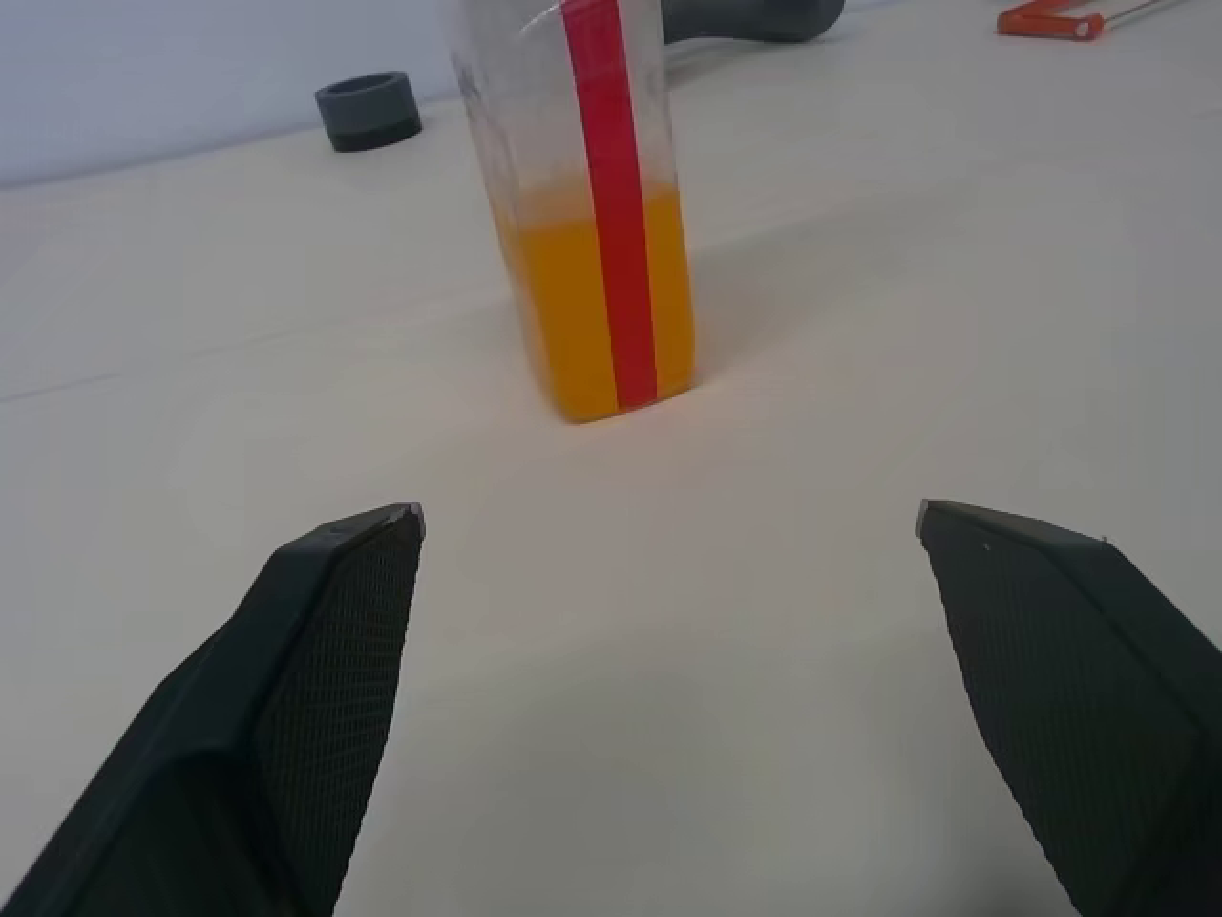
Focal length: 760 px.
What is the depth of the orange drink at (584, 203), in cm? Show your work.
Real size ~ 4.4 cm
Opposite edges: (494, 214), (678, 193)
Apparent size = sqrt((678 - 494)**2 + (214 - 193)**2) = 185 px
Distance = focal length * real size / apparent size = 760 * 4.4 / 185 = 18.1 cm
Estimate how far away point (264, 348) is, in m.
0.264
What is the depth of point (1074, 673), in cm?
7.0
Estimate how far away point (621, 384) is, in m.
0.199
